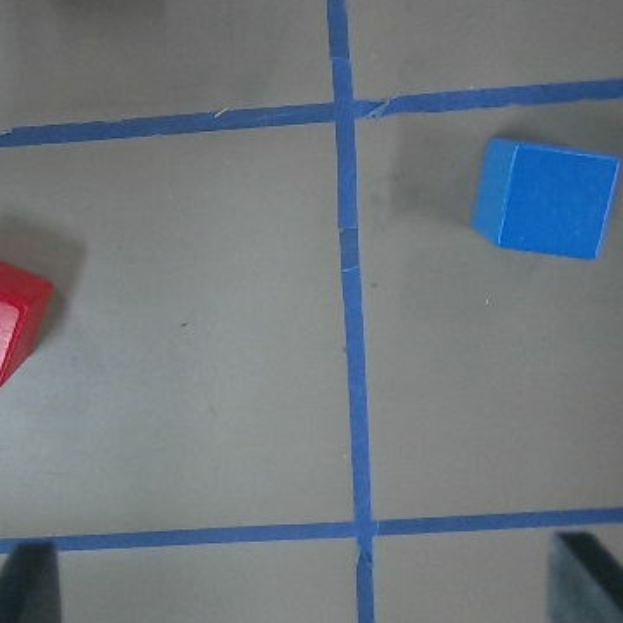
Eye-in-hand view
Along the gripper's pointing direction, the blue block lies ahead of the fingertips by 22.1 centimeters.
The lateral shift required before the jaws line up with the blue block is 12.8 centimeters to the right.
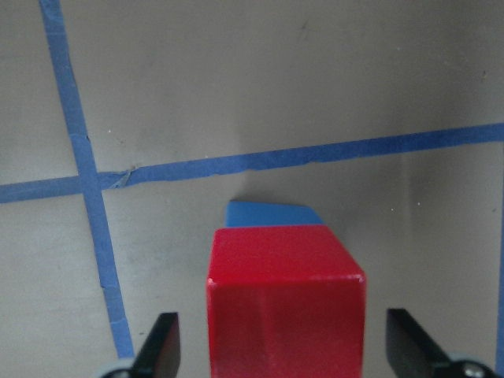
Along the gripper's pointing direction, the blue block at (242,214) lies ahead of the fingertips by 2.5 centimeters.
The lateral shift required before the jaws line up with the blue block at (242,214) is 1.8 centimeters to the left.
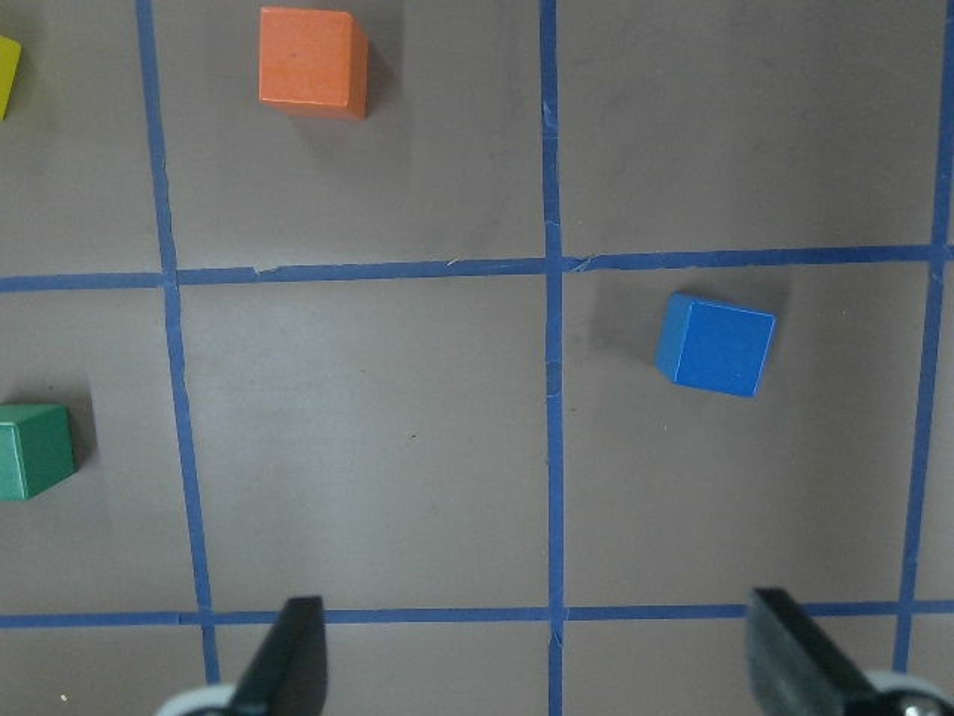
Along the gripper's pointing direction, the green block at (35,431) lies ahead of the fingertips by 26.9 centimeters.
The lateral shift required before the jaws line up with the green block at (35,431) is 29.0 centimeters to the left.
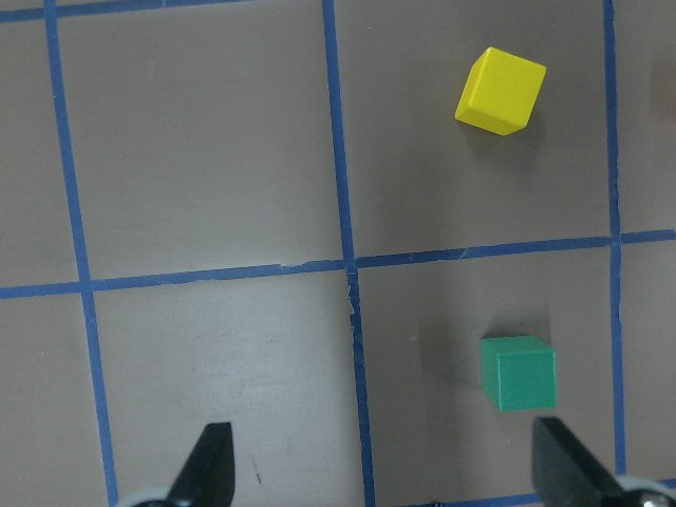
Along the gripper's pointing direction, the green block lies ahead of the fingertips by 23.8 centimeters.
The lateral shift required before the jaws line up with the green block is 13.1 centimeters to the right.
